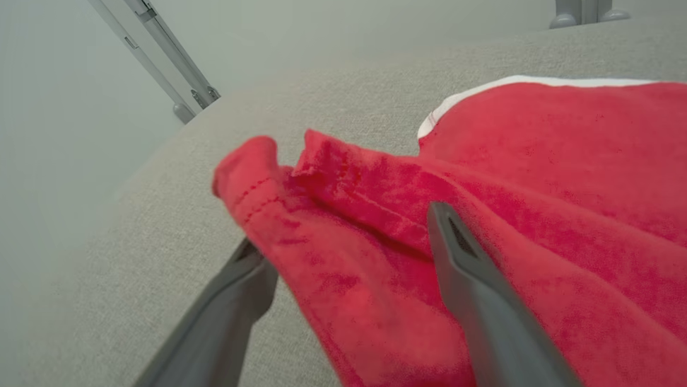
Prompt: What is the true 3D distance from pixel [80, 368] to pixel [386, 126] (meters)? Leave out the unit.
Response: 0.294

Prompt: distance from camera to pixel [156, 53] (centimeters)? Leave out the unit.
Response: 101.7

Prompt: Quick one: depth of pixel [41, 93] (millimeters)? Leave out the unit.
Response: 798

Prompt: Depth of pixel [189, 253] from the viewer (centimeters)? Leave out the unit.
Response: 27.6

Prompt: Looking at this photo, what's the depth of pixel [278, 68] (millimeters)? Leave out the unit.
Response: 930

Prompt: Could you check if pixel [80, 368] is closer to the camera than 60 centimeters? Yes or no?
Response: yes

